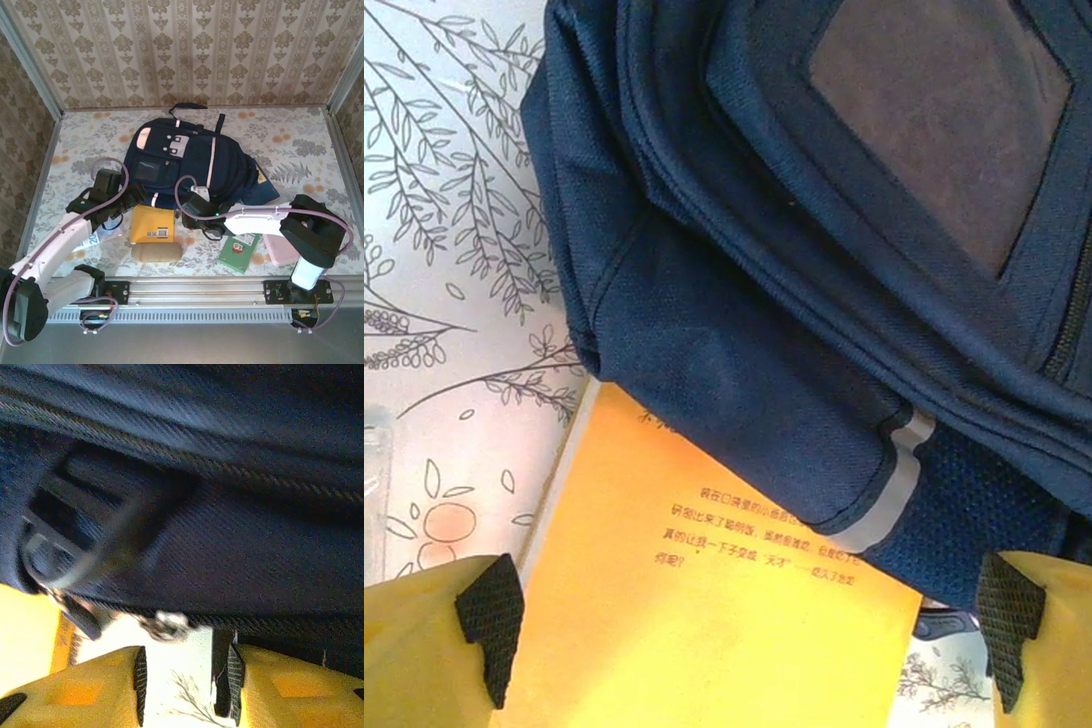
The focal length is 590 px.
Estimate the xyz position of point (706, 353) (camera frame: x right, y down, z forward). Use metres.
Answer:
(-0.005, -0.002, 0.130)

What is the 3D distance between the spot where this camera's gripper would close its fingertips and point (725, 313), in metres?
0.059

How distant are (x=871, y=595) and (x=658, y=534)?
85 millimetres

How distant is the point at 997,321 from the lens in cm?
15.2

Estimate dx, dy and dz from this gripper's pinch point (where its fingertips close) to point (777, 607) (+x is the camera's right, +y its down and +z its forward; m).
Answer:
(0.012, 0.044, 0.096)

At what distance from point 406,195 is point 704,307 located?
9.1 cm

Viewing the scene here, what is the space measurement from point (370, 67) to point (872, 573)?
215mm

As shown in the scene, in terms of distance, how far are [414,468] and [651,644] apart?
0.082 meters

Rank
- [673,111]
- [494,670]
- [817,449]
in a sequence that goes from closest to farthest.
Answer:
1. [494,670]
2. [673,111]
3. [817,449]

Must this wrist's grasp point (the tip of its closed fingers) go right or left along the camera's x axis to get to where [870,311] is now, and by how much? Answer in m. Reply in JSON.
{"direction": "right", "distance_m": 0.029}

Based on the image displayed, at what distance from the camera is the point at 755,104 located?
0.121 metres

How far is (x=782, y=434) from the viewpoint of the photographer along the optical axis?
140 mm

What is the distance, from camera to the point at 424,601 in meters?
0.075

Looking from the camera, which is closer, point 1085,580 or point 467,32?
point 1085,580

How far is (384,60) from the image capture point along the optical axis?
155 millimetres

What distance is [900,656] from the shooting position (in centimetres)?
21.3

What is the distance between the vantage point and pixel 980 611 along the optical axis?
0.095 meters

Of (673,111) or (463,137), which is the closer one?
(673,111)

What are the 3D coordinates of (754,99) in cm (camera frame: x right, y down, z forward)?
(0.5, -5.4, 12.0)

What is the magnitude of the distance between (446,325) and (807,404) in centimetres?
10.0

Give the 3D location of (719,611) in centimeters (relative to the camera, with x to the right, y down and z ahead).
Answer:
(-0.3, 7.6, 18.0)

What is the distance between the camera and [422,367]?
0.159 metres

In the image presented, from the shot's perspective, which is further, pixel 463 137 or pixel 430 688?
pixel 463 137

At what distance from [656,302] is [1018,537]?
12.9cm

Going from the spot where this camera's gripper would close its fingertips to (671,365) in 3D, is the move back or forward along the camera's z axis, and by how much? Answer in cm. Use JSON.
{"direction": "forward", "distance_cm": 3.6}

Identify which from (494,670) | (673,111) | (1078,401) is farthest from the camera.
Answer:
(1078,401)

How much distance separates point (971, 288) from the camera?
0.148 m
